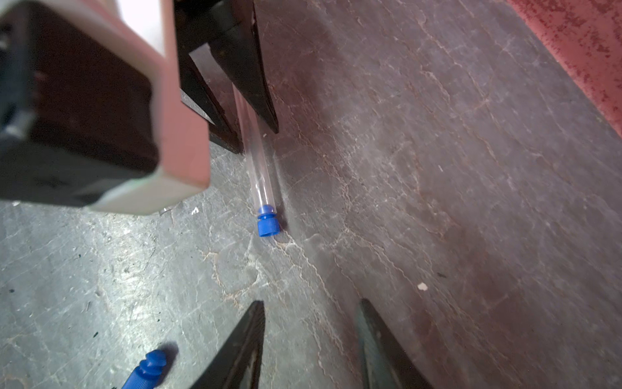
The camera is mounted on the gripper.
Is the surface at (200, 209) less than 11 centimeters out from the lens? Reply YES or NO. NO
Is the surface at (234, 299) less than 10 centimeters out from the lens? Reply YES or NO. NO
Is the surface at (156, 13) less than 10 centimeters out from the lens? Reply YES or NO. YES
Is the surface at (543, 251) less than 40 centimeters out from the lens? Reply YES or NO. YES
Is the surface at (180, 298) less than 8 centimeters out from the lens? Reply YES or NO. NO
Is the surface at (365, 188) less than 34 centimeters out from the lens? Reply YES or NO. YES
